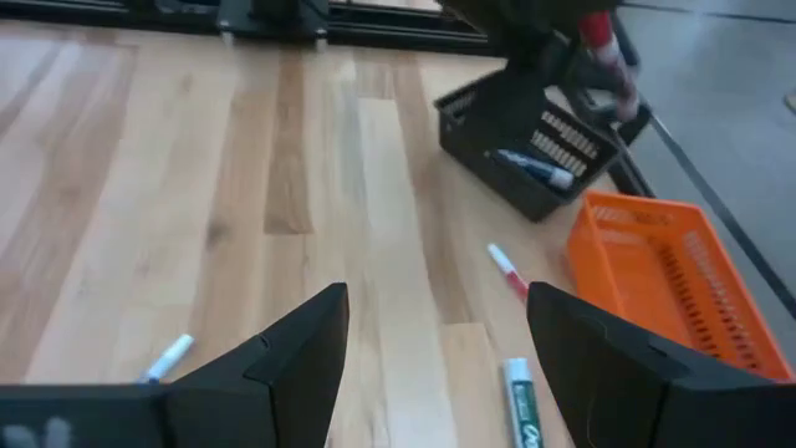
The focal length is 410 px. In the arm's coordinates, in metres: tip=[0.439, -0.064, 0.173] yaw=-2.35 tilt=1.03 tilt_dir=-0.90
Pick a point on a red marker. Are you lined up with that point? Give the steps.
Red marker: at (518, 284)
Where the gripper would land if lowered vertically: (361, 432)
Gap right in the image ≈ 0.122 m
Gap up in the image ≈ 0.113 m
Image right, in the arm's axes = (cos(yaw), sin(yaw)) = (cos(-2.35), sin(-2.35)) = (-0.703, -0.711)
Image up, in the arm's axes = (-sin(yaw), cos(yaw)) = (0.711, -0.703)
Move = gap right · image right + gap up · image up = 0.122 · (-0.703, -0.711) + 0.113 · (0.711, -0.703) = (-0.005, -0.166) m
Target = tip + move = (0.439, -0.064) + (-0.005, -0.166) = (0.434, -0.230) m
Length of the move = √((-0.005)² + (-0.166)²) = 0.166 m
Lined up (within 0.02 m)? 0.166 ≥ 0.02, so no
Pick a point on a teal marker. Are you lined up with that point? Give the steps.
Teal marker: at (526, 427)
Where the gripper would land if lowered vertically: (361, 432)
Gap right in the image ≈ 0.103 m
Gap up in the image ≈ 0.003 m
Image right, in the arm's axes = (cos(yaw), sin(yaw)) = (cos(-2.35), sin(-2.35)) = (-0.703, -0.711)
Image up, in the arm's axes = (-sin(yaw), cos(yaw)) = (0.711, -0.703)
Move = gap right · image right + gap up · image up = 0.103 · (-0.703, -0.711) + 0.003 · (0.711, -0.703) = (-0.070, -0.075) m
Target = tip + move = (0.439, -0.064) + (-0.070, -0.075) = (0.369, -0.139) m
Length of the move = √((-0.070)² + (-0.075)²) = 0.103 m
Lined up (within 0.02 m)? 0.103 ≥ 0.02, so no
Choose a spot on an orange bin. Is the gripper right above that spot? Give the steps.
Orange bin: at (653, 268)
Where the gripper would land if lowered vertically: (361, 432)
Gap right in the image ≈ 0.260 m
Gap up in the image ≈ 0.143 m
Image right, in the arm's axes = (cos(yaw), sin(yaw)) = (cos(-2.35), sin(-2.35)) = (-0.703, -0.711)
Image up, in the arm's axes = (-sin(yaw), cos(yaw)) = (0.711, -0.703)
Move = gap right · image right + gap up · image up = 0.260 · (-0.703, -0.711) + 0.143 · (0.711, -0.703) = (-0.081, -0.285) m
Target = tip + move = (0.439, -0.064) + (-0.081, -0.285) = (0.358, -0.349) m
Length of the move = √((-0.081)² + (-0.285)²) = 0.296 m
Lined up (within 0.02 m)? 0.296 ≥ 0.02, so no
